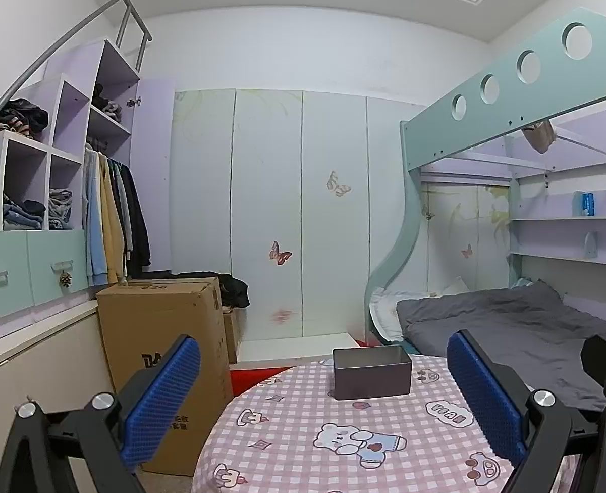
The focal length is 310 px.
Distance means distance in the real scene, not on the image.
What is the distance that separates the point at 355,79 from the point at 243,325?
164.0 centimetres

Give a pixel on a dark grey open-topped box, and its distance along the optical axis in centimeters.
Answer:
[371,372], 50.8 centimeters

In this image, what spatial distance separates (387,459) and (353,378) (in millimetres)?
184

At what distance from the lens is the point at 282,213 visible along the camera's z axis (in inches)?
67.67

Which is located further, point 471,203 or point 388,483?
point 471,203

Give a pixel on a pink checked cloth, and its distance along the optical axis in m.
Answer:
[302,485], 0.298 m

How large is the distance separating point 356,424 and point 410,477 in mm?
147

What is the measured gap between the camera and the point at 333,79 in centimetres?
174.0

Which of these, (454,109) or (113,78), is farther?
(113,78)

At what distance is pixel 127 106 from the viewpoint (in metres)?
1.480

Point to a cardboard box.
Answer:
(166,339)

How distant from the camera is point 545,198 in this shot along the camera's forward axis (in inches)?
61.69

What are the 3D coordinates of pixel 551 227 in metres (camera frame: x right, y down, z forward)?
(1.556, -0.123, 1.512)

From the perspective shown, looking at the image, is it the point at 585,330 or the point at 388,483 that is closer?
the point at 388,483

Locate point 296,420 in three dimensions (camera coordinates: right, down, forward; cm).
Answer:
(-1.5, 28.2, 45.4)

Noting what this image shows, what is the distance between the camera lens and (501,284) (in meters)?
1.889

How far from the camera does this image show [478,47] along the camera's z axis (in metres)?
1.867

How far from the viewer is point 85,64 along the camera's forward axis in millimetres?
991

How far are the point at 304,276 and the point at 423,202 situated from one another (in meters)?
0.847

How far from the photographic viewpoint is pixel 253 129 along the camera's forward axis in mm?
1681
